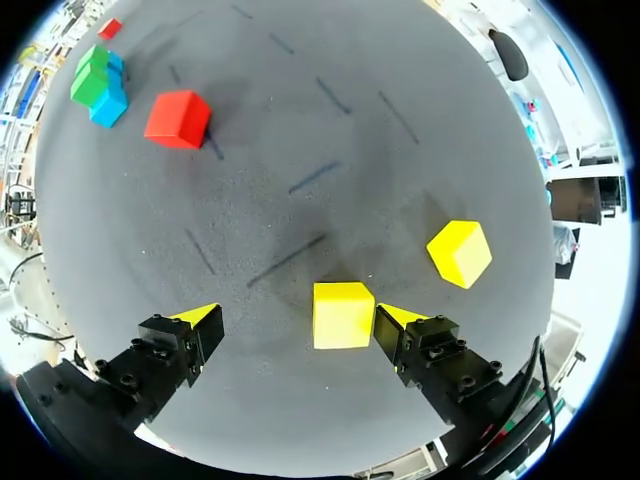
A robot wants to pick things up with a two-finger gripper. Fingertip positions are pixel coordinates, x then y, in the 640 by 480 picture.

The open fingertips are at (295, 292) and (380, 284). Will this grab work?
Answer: Yes

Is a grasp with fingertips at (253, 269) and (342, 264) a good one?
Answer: No

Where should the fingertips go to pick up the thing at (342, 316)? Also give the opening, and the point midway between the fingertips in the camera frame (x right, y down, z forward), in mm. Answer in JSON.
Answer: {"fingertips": [[295, 306], [379, 304]], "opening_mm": 53, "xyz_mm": [20, 45, 122]}

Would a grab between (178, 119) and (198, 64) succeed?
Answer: No

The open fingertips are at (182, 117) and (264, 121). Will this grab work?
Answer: No

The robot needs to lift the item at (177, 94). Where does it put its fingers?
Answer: [[165, 175], [203, 82]]

